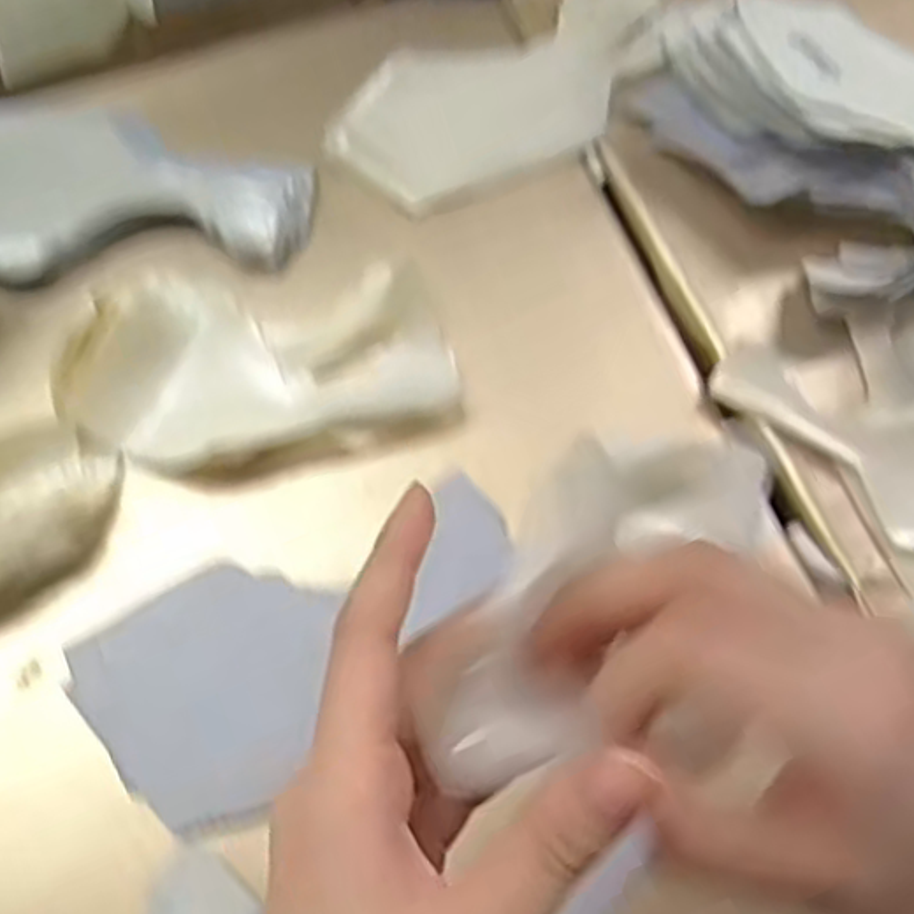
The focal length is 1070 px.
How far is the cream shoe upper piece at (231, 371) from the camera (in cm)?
48.4
